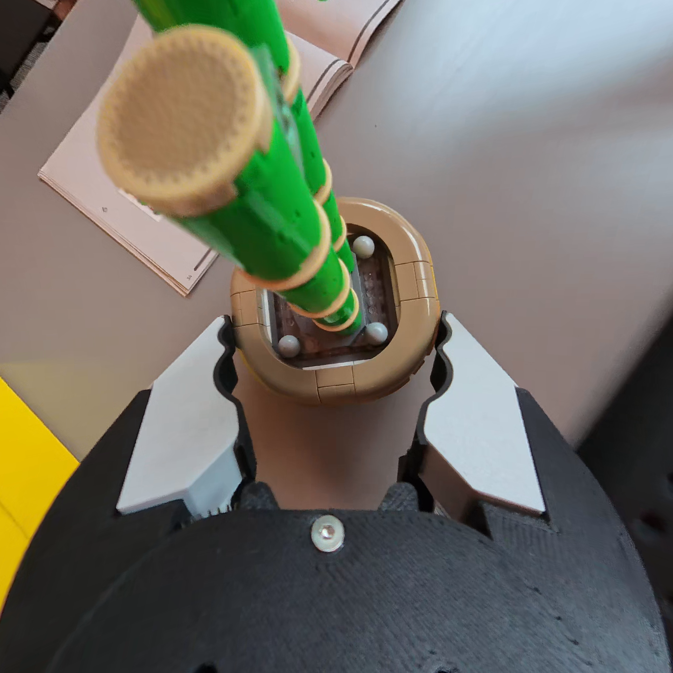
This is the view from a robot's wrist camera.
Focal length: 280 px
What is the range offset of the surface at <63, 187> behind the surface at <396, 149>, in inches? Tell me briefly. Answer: 1.6 inches, approximately.
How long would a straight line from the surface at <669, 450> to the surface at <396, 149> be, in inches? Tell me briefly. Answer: Looks like 8.4 inches.
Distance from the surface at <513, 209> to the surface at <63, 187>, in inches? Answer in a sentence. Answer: My estimate is 13.1 inches.
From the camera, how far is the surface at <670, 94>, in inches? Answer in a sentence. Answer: It's about 6.3 inches away.
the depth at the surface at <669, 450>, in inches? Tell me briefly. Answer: Depth: 5.0 inches.
